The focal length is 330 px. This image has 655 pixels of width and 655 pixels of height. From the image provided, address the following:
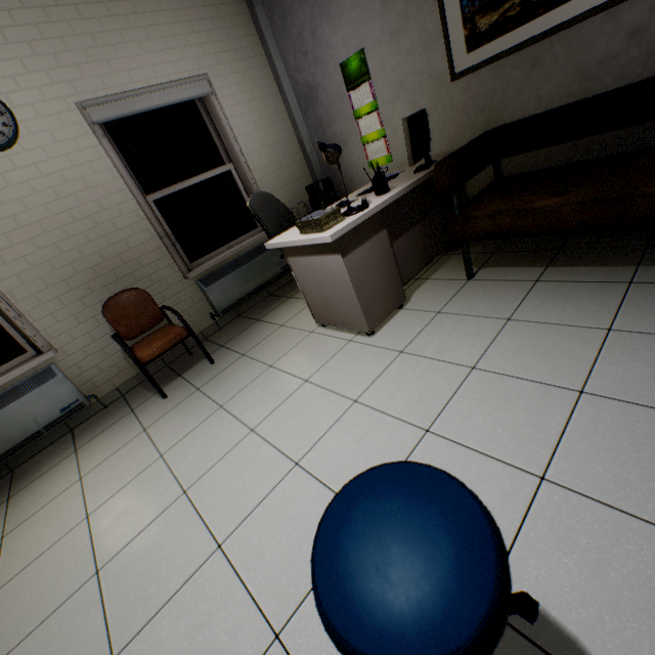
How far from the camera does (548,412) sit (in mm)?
1466

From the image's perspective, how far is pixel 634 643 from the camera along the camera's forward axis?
2.77ft

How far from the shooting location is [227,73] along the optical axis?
12.0ft

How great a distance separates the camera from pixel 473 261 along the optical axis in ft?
9.77

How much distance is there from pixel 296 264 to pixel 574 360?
1.93 metres

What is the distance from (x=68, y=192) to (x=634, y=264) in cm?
443

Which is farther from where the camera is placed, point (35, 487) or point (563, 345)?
point (35, 487)

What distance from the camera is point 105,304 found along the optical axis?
3.04 metres

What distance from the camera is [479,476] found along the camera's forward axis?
4.41ft

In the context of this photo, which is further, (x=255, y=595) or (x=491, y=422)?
(x=491, y=422)

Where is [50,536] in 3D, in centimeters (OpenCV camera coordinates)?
(-169, 128, 200)

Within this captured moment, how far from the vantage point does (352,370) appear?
227 centimetres

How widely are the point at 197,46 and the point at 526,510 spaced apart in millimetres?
4737

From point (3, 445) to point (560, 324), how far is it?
169 inches

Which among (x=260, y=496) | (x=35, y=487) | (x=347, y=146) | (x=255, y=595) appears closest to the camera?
(x=255, y=595)

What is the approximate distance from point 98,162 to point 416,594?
389cm

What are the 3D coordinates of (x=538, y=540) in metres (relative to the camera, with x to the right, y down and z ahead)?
(0.71, 0.71, 1.09)

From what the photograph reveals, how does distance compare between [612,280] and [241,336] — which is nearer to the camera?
[612,280]

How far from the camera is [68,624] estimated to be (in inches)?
57.9

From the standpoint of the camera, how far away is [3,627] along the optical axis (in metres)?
1.58

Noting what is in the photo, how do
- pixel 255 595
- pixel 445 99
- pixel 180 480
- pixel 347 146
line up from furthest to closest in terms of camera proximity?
pixel 347 146 → pixel 445 99 → pixel 180 480 → pixel 255 595

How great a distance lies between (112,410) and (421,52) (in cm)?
431

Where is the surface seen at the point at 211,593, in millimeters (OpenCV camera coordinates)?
(-479, 1096, 1352)
